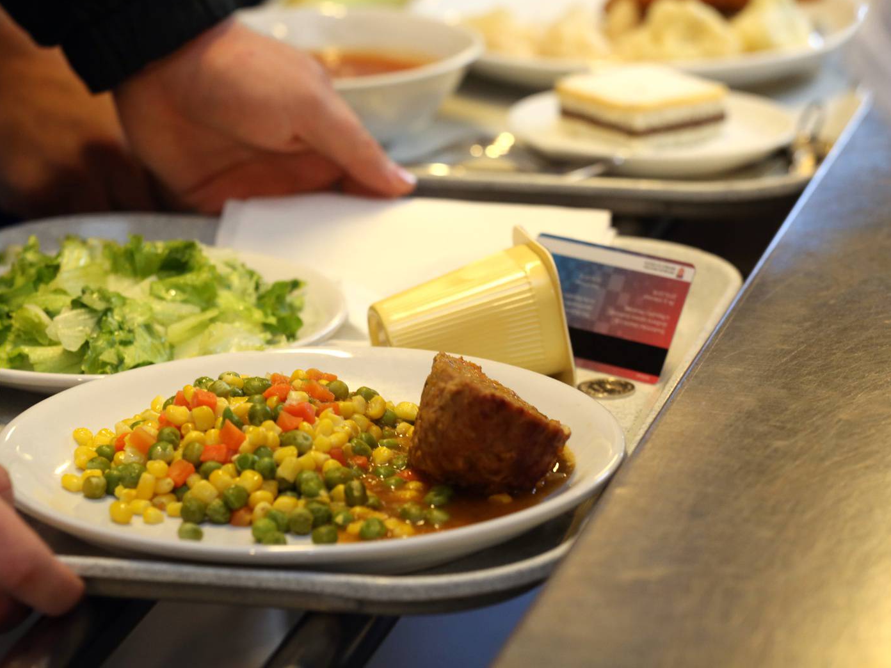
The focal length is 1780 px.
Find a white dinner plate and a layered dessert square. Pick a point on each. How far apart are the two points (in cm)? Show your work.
White dinner plate: pixel (228, 543), depth ~ 69.5 cm
Layered dessert square: pixel (642, 105), depth ~ 105.9 cm
Gap across the image ~ 30.3 cm
Depth gap = 105.9 - 69.5 = 36.4 cm
Straight-line distance = sqrt(gap across the image**2 + depth gap**2) = sqrt(30.3**2 + 36.4**2) = 47.4 cm
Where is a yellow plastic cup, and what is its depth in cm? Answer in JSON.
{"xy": [486, 313], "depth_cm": 82.2}
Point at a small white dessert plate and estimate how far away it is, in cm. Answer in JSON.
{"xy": [661, 160], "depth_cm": 104.4}
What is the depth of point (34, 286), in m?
0.875
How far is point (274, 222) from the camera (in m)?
1.000
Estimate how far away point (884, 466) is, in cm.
69.6
